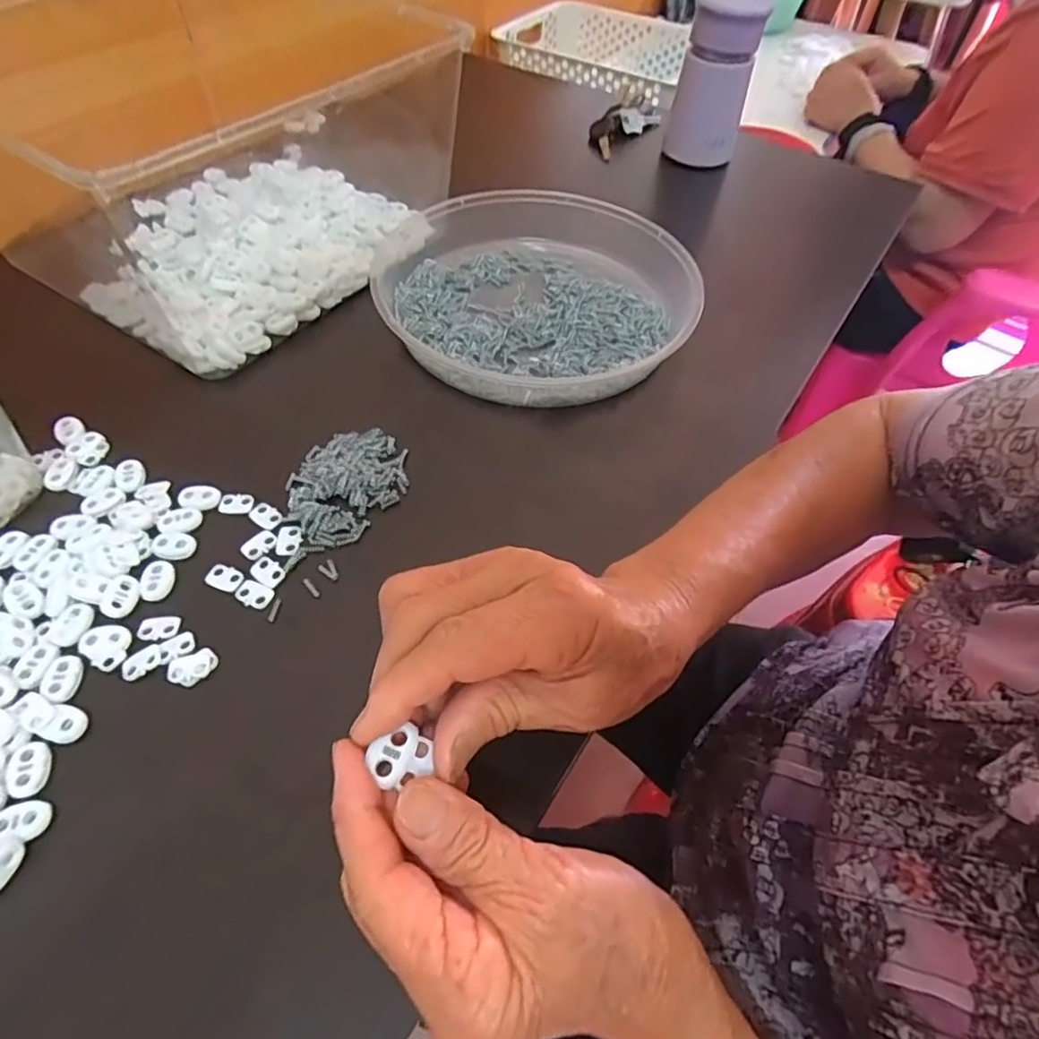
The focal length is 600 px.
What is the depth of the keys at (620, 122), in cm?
64.8
